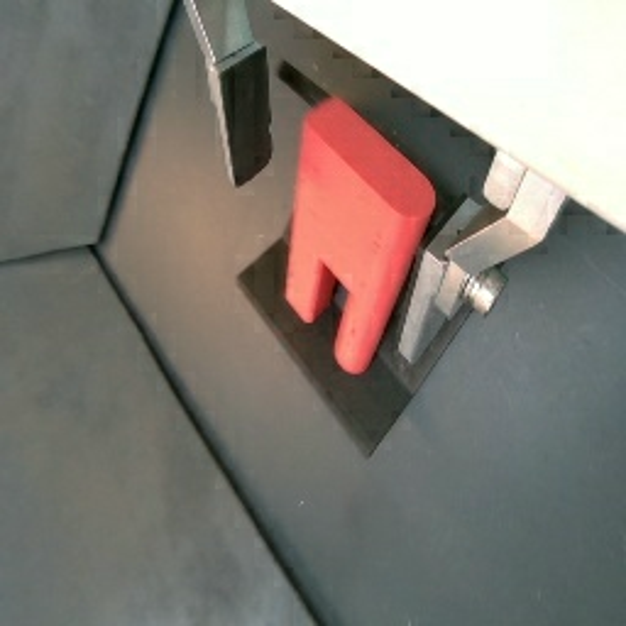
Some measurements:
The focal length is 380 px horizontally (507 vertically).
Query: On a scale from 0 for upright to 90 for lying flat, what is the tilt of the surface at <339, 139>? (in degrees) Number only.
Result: 40
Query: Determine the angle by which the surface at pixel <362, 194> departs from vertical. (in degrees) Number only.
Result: 55
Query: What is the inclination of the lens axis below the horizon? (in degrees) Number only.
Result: 60
